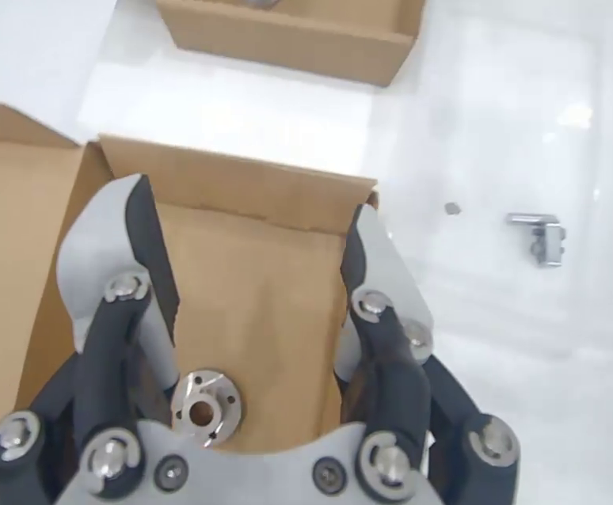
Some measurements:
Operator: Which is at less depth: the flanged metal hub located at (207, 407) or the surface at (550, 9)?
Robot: The flanged metal hub located at (207, 407)
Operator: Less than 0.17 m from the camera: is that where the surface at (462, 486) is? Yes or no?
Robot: Yes
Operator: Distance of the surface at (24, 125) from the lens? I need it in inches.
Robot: 9.0 in
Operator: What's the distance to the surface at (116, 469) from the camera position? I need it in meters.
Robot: 0.058 m
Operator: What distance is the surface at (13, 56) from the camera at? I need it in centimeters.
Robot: 86.8 cm
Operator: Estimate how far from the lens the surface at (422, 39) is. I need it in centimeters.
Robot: 35.4 cm
